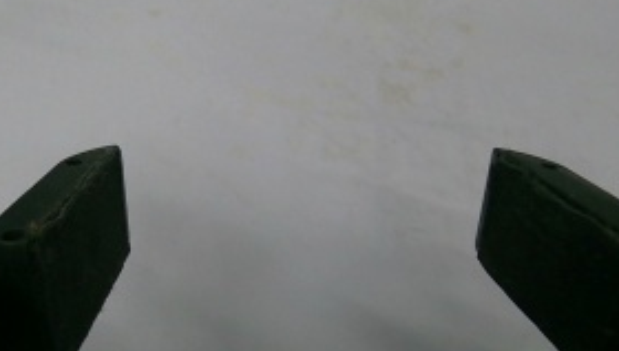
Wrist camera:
Q: Depth check: is pixel (x=555, y=82) in front of pixel (x=370, y=146) from the camera's point of view? (Y/N)
A: N
Q: Depth check: is pixel (x=9, y=347) in front of pixel (x=14, y=190) from the camera's point of view? (Y/N)
A: Y
Q: Depth check: is pixel (x=29, y=115) in front of pixel (x=498, y=14) from the camera's point of view? (Y/N)
A: Y
